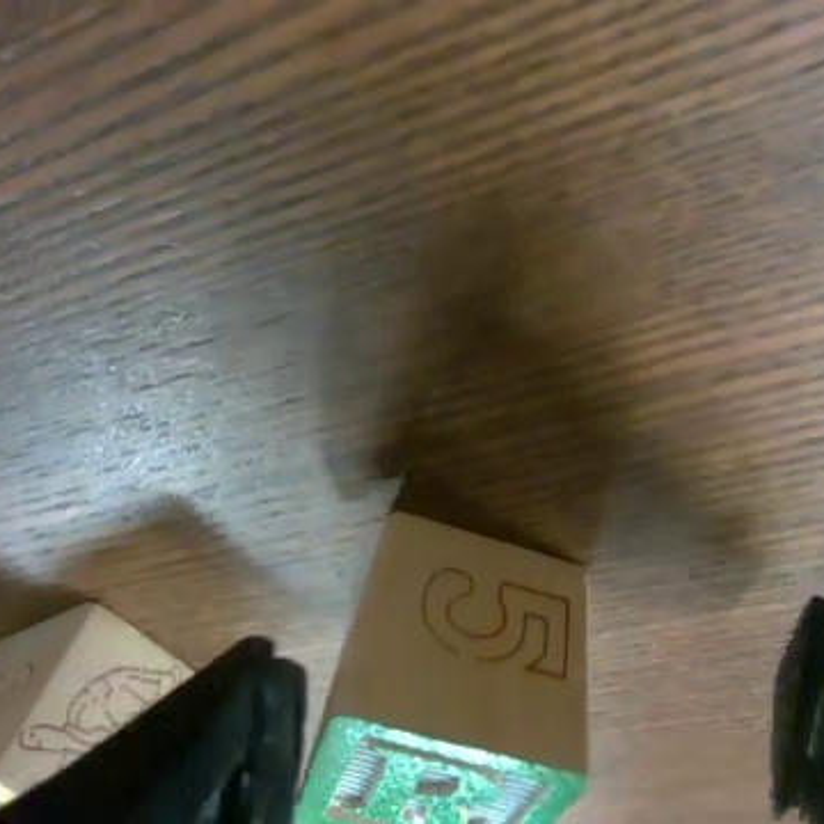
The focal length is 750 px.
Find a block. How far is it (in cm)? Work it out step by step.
Pixel: (452, 742)
Edges: (340, 664), (585, 731)
Size in the image = √((585 − 340)² + (731 − 664)²) = 254 px
Physical size ≈ 2.9 cm
Distance from the camera = focal length × physical size ÷ size in the image = 750 × 2.9 ÷ 254 = 8.6 cm
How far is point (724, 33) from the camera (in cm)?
6.4
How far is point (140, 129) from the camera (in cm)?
7.4
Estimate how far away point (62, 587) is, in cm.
12.2
